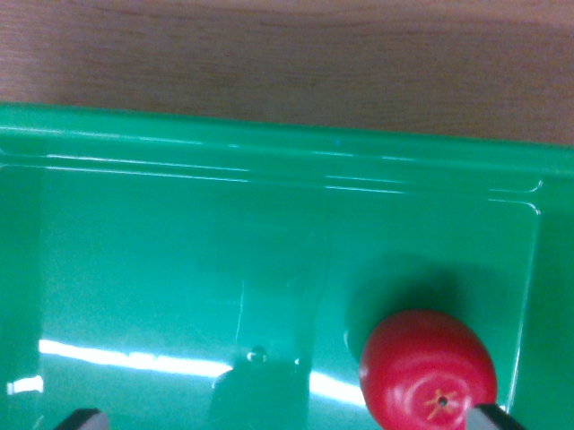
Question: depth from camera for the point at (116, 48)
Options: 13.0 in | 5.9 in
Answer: 13.0 in

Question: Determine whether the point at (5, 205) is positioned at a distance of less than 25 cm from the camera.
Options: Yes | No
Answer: No

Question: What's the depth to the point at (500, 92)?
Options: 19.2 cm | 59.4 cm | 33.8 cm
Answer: 33.8 cm

